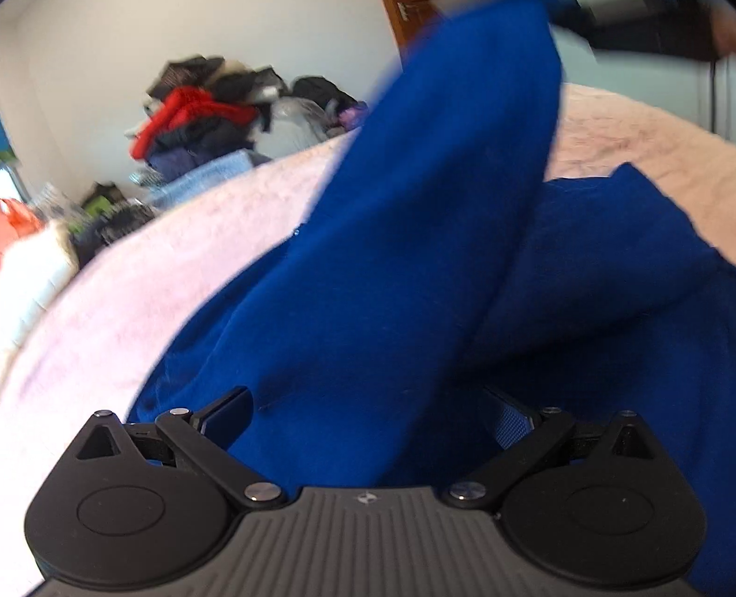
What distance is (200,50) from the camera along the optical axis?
1627mm

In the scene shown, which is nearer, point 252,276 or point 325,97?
point 252,276

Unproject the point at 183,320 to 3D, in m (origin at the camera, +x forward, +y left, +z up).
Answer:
(0.300, 0.176, -0.021)

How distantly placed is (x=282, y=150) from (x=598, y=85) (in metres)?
1.476

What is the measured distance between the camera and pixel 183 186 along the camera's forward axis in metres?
0.827

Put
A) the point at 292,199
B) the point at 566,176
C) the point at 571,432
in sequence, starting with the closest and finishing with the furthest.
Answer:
the point at 571,432
the point at 566,176
the point at 292,199

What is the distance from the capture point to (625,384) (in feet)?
0.439

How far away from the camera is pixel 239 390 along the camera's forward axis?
0.122m

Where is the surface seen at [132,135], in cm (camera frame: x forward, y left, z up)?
(155.4, 138.9, 97.6)

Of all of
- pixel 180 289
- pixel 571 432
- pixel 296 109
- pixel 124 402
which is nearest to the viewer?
pixel 571 432

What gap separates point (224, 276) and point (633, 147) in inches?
19.55

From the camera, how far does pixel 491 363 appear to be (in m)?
0.165

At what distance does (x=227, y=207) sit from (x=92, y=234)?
1.534 ft

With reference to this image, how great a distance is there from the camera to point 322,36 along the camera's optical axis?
67.90 inches

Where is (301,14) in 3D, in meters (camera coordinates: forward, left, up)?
(1.610, 0.411, 1.770)

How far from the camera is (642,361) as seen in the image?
0.138 m

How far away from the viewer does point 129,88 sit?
1.648 meters

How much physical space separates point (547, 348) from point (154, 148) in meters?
1.881

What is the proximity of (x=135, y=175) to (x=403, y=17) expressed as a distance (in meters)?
1.845

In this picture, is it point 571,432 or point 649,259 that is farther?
point 649,259

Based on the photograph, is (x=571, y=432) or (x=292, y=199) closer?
(x=571, y=432)

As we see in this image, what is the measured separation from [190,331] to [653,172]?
47.1 cm

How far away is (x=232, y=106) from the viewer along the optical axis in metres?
1.475
